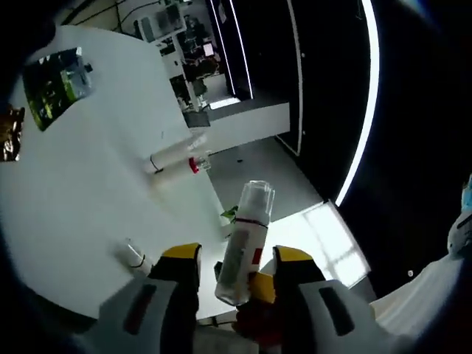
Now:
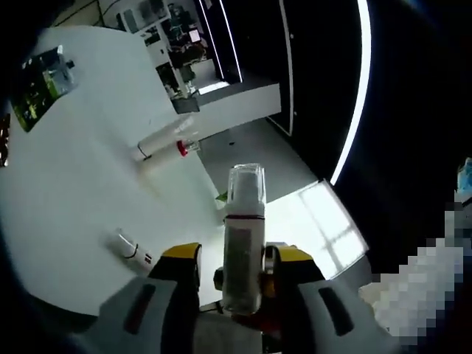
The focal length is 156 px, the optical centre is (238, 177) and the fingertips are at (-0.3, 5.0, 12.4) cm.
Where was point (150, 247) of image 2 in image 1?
[155, 258]
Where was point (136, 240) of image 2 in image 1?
[143, 251]
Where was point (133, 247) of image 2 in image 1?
[140, 257]
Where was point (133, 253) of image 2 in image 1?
[139, 263]
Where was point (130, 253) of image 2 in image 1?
[137, 263]
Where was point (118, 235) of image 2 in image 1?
[126, 245]
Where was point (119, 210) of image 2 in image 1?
[129, 220]
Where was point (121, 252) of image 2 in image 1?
[128, 261]
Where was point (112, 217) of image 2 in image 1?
[121, 227]
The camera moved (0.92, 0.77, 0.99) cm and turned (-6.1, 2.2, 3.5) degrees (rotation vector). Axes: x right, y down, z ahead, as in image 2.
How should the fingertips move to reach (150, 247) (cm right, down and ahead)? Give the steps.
In image 1: (155, 258)
Lens distortion: too large to triangulate
Depth ≈ 25.9 cm
Right of the camera ≈ -18.2 cm
Down from the camera ≈ 14.4 cm
Offset = (right, down, depth) − fingertips = (-18.2, 14.4, 25.9) − (-0.3, 5.0, 12.4) = (-17.9, 9.4, 13.5) cm
If I closed now, would that point be between the fingertips? no
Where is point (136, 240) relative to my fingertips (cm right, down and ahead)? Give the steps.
In image 1: (143, 251)
Lens distortion: too large to triangulate
Depth ≈ 22.6 cm
Right of the camera ≈ -19.0 cm
Down from the camera ≈ 11.8 cm
Offset = (right, down, depth) − fingertips = (-19.0, 11.8, 22.6) − (-0.3, 5.0, 12.4) = (-18.7, 6.8, 10.2) cm
If I closed now, would that point be between the fingertips? no
